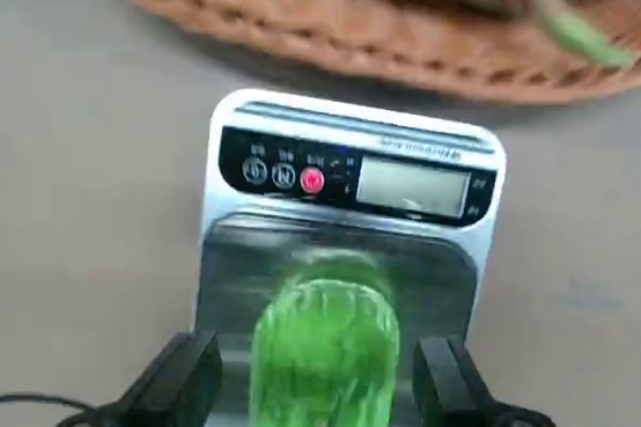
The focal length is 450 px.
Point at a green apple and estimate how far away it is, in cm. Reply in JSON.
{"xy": [324, 374], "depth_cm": 15.8}
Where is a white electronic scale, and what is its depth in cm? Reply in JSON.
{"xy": [354, 113], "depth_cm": 22.3}
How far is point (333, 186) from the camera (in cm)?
22.5
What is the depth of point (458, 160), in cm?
22.3
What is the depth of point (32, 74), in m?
0.233
